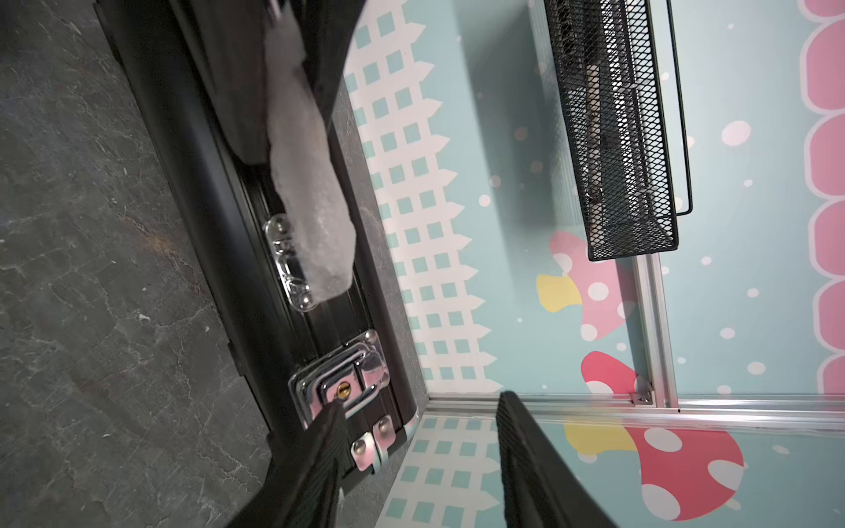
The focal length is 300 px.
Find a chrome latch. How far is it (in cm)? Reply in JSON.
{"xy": [350, 375], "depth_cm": 11.0}
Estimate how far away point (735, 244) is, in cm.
43.5
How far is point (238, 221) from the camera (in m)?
0.09
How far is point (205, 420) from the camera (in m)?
0.25
